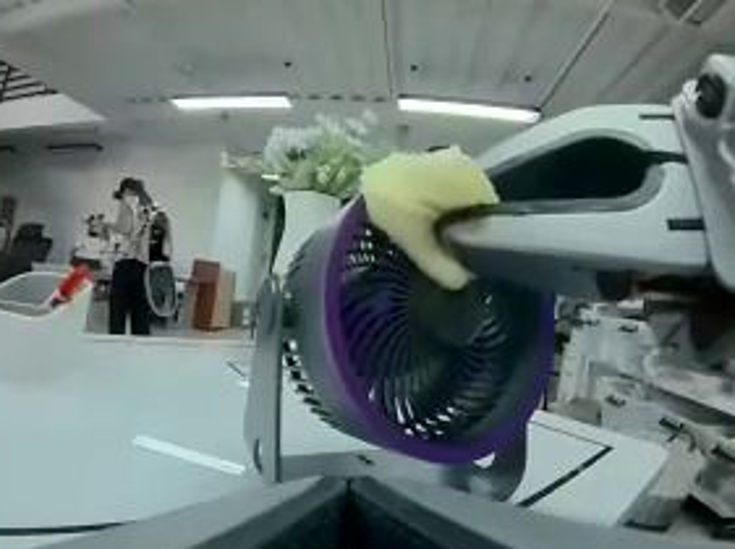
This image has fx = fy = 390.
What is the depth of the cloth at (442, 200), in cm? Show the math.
True span ~ 5.0 cm
Opposite edges: (398, 245), (477, 165)
Span in the image = sqrt((477 - 398)**2 + (245 - 165)**2) = 112 px
Distance from the camera = focal length * true span / span in the image = 390 * 5.0 / 112 = 17.4 cm
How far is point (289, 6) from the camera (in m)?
2.596
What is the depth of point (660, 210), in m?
0.120
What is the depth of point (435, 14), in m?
2.533
